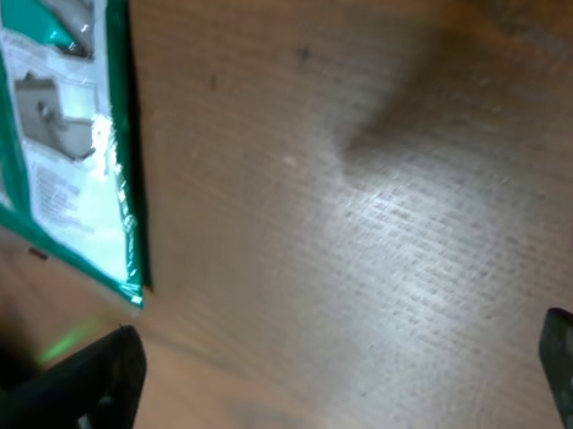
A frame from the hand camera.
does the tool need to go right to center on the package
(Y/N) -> N.
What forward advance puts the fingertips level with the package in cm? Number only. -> 8.8
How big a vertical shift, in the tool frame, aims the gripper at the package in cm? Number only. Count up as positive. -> +6.6
